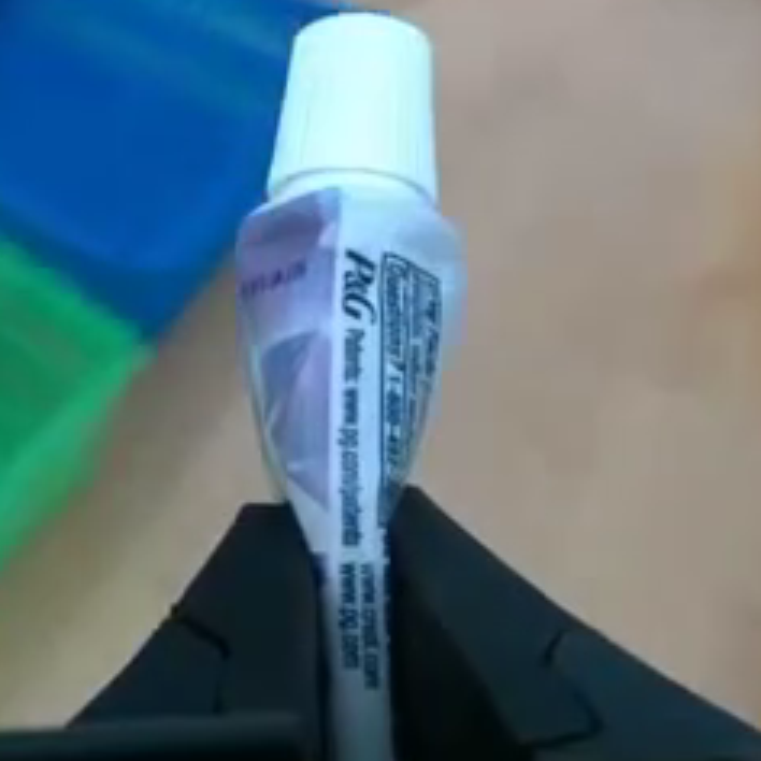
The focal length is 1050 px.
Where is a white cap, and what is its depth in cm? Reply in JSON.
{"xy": [353, 117], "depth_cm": 11.0}
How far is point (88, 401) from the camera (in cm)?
22.5
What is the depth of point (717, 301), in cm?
32.1
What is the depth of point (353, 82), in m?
0.114
